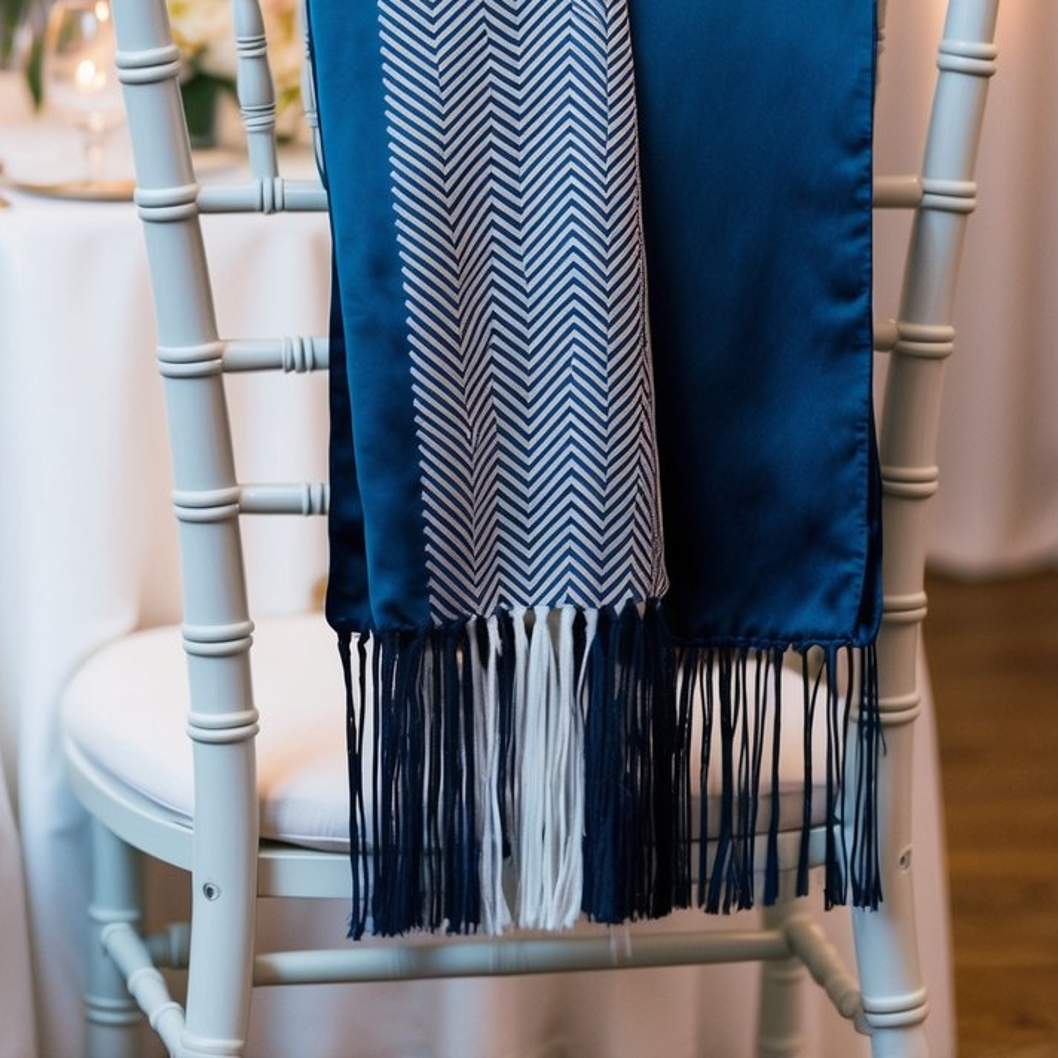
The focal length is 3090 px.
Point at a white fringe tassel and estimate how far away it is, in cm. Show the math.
Position in the image: (549, 773)
Endpoints: (544, 607), (549, 929)
Size in pixels = √((549 − 544)² + (929 − 607)²) = 322 px
Actual size ≈ 16.3 cm
Depth = focal length × actual size ÷ size in pixels = 3090 × 16.3 ÷ 322 = 156.4 cm
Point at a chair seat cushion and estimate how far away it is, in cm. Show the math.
Position in the image: (290, 728)
Endpoints: (63, 712), (816, 771)
Size in pixels = √((816 − 63)² + (771 − 712)²) = 755 px
Actual size ≈ 42.2 cm
Depth = focal length × actual size ÷ size in pixels = 3090 × 42.2 ÷ 755 = 172.7 cm
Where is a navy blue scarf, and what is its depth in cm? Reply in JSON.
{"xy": [715, 419], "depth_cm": 158.1}
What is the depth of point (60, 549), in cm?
189.2
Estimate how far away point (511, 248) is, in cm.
153.6
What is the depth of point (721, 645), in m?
1.598
